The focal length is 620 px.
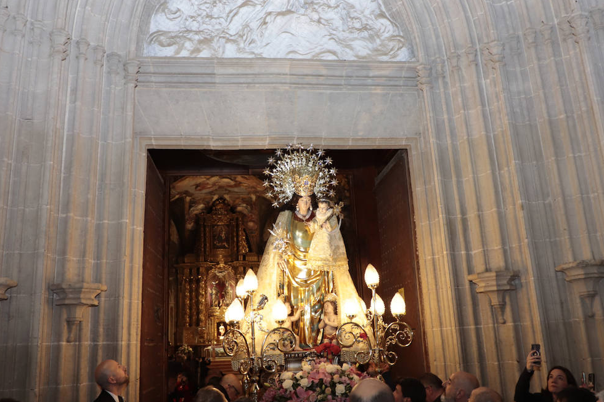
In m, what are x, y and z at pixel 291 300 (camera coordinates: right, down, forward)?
(-0.12, 1.21, 7.57)

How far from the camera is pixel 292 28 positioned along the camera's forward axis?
783 centimetres

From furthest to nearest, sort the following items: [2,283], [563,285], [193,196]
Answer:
[193,196] → [563,285] → [2,283]

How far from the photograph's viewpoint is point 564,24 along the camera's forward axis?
655 cm

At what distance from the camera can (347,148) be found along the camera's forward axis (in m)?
7.62

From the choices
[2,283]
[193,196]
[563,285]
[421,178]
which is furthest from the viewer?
[193,196]

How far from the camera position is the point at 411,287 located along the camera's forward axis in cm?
804

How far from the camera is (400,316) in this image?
8.76 m

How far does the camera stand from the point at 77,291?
18.9 feet

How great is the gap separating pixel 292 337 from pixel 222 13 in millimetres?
4119

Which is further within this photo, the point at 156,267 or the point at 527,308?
the point at 156,267

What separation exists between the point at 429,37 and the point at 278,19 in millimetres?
1930

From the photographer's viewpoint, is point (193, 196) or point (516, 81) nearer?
point (516, 81)

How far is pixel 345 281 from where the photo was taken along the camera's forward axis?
760 centimetres

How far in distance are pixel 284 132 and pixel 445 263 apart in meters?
2.42

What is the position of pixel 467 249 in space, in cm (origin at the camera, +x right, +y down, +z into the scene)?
(185, 54, 697)

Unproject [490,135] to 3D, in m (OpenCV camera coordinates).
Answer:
(2.12, -0.74, 6.98)

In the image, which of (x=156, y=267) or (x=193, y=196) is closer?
(x=156, y=267)

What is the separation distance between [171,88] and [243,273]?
6513 mm

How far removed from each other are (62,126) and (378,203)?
17.7 ft

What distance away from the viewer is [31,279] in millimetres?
5631

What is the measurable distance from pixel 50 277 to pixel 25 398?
110cm

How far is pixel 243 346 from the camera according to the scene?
21.9 ft
